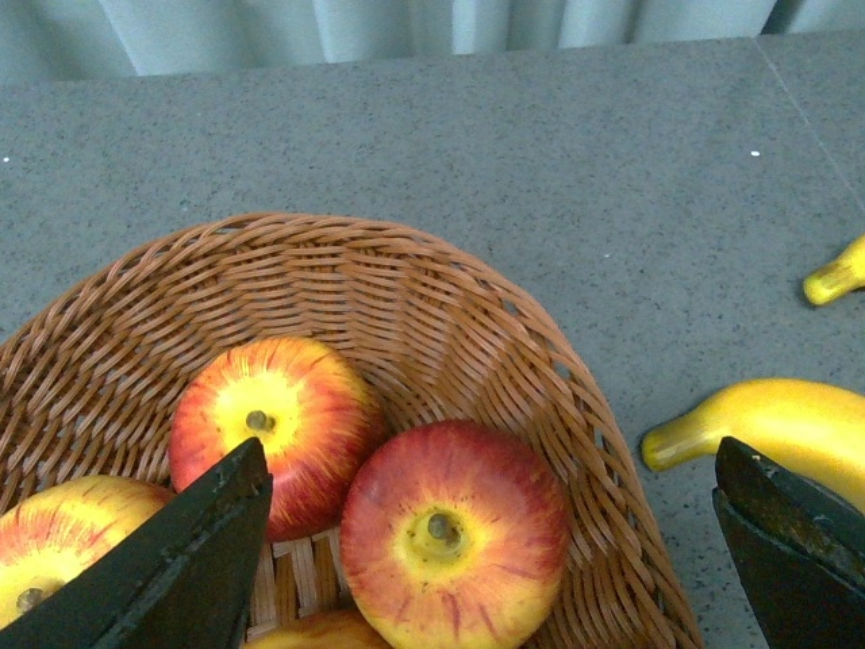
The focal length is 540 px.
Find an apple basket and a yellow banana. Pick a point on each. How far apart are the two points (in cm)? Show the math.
Apple basket: at (449, 341), depth: about 22.7 cm
Yellow banana: at (833, 280), depth: about 26.7 cm
Difference in the image plane: about 19.5 cm
Depth difference = 26.7 - 22.7 = 4.0 cm
Distance = sqrt(difference in the image plane^2 + depth difference^2) = sqrt(19.5^2 + 4.0^2) = 19.9 cm
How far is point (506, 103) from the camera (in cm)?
37.4
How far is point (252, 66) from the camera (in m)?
0.42
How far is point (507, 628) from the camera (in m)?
0.14
